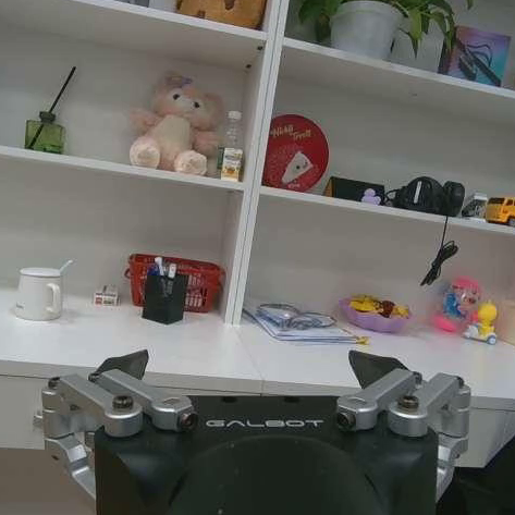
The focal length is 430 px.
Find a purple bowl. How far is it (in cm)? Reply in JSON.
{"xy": [366, 320], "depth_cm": 118.9}
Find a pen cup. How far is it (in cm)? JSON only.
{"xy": [164, 293], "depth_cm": 97.8}
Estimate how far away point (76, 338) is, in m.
0.806
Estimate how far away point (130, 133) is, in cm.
118.3
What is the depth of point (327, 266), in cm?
133.4
